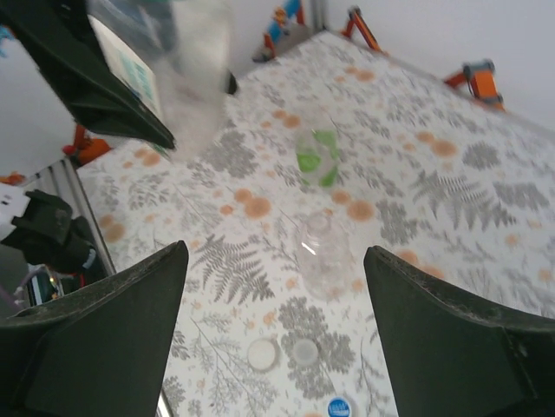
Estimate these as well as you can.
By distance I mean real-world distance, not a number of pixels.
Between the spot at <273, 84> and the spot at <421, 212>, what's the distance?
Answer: The distance from the spot at <273, 84> to the spot at <421, 212> is 464 millimetres.
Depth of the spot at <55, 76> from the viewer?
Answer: The spot at <55, 76> appears at a camera distance of 212 millimetres.
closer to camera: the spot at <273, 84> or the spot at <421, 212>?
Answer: The nearer to the camera, of the spot at <273, 84> and the spot at <421, 212>, is the spot at <421, 212>.
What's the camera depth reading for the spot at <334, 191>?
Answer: In this image, the depth of the spot at <334, 191> is roughly 582 millimetres.
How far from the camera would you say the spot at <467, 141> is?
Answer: The camera sees the spot at <467, 141> at a depth of 592 millimetres.
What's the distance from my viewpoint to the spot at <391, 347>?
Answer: The spot at <391, 347> lies at roughly 115 millimetres from the camera.
